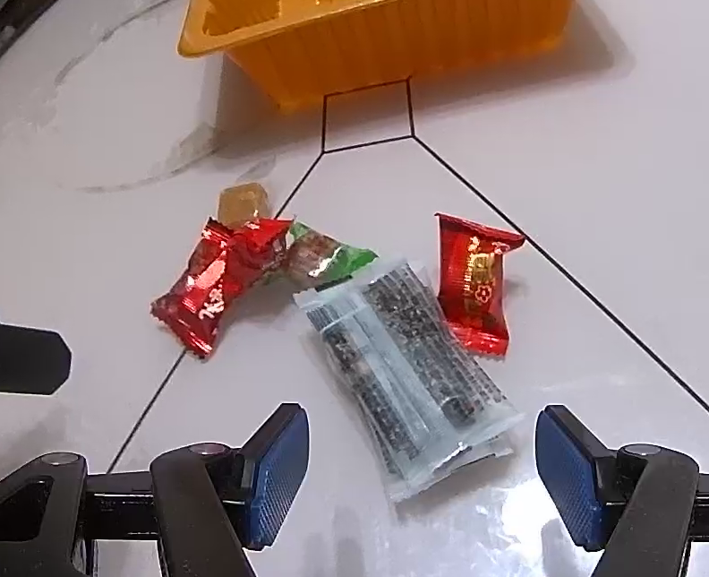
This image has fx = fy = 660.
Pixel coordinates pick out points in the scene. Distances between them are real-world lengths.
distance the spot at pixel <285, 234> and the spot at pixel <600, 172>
138 millimetres
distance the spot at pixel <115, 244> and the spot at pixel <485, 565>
235 millimetres
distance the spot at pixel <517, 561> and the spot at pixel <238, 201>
193 millimetres
